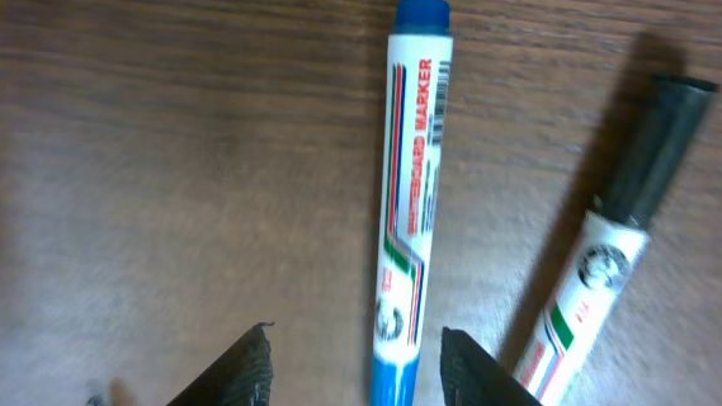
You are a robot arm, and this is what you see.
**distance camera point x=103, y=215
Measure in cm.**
13.5

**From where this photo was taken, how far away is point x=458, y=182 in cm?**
12.2

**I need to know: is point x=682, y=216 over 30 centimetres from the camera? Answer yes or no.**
No

